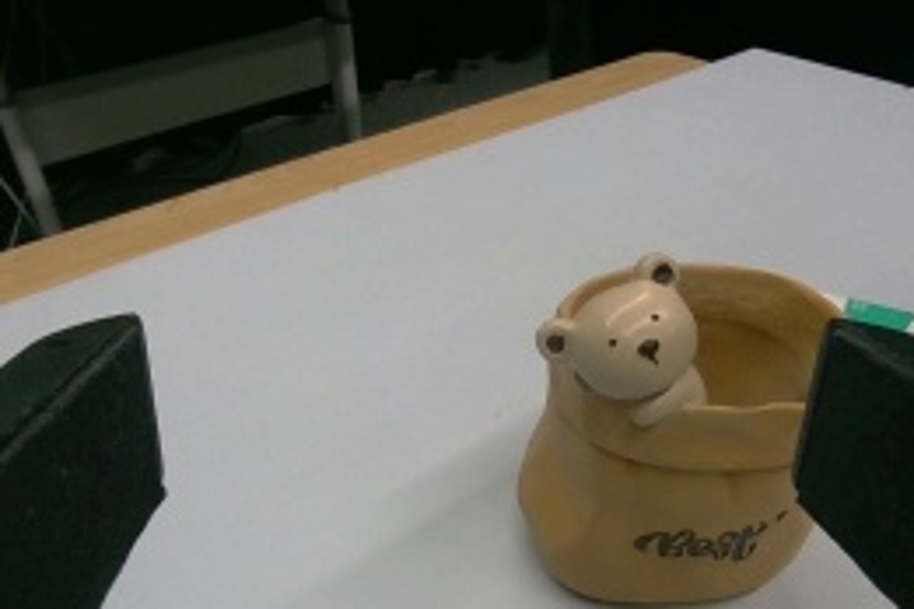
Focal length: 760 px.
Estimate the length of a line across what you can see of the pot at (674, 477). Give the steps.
Physical size ≈ 9.9 cm
Opposite edges: (648, 602), (698, 262)
Apparent size = √((698 - 648)² + (602 - 262)²) = 344 px
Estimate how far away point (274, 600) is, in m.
0.233
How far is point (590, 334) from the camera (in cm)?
16.9
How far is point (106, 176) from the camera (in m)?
2.007
